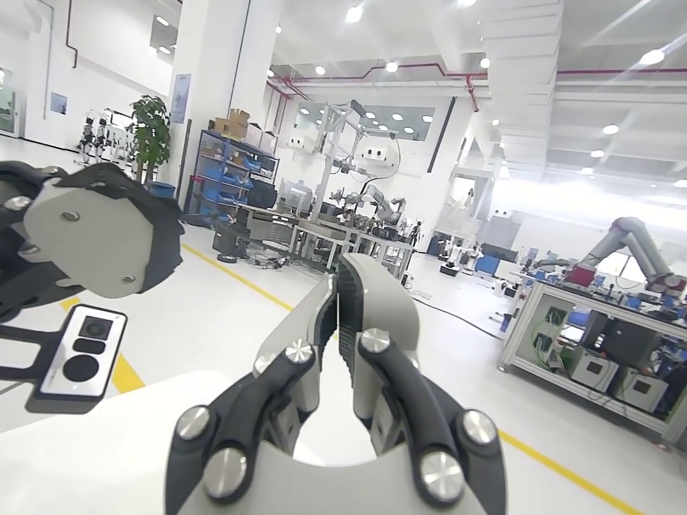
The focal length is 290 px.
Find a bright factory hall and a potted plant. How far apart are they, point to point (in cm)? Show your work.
Bright factory hall: at (491, 142), depth ≈ 655.0 cm
Potted plant: at (150, 128), depth ≈ 472.1 cm
Difference across the image ≈ 670.8 cm
Depth difference = 655.0 - 472.1 = 182.9 cm
Straight-line distance = √(difference across the image² + depth difference²) = √(670.8² + 182.9²) = 695.3 cm
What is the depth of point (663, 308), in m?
2.505
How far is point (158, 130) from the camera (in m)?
4.750
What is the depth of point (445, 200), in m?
6.653
